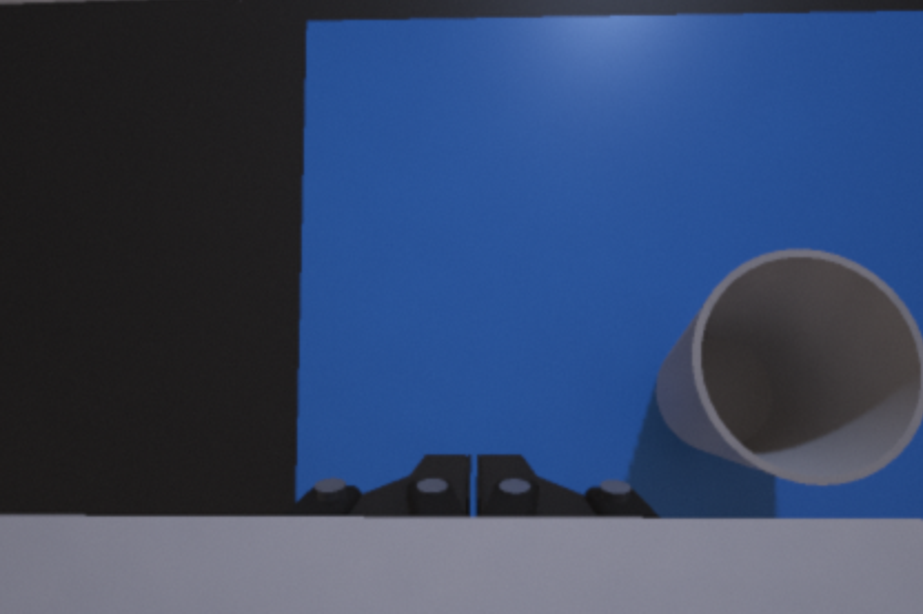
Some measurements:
**Question:** Tell me the sideways distance I'd have to cover to line up with the cup.
a) 0.148 metres to the left
b) 0.148 metres to the right
**Answer:** b) 0.148 metres to the right

**Question:** I want to know how far the cup is from the camera.
a) 0.298 metres
b) 0.445 metres
**Answer:** a) 0.298 metres

**Question:** move needed by the fingertips to reach point (171,278), gripper frame
a) 0.154 metres to the left; 0.005 metres up; 0.224 metres forward
b) 0.154 metres to the right; 0.005 metres up; 0.224 metres forward
**Answer:** a) 0.154 metres to the left; 0.005 metres up; 0.224 metres forward

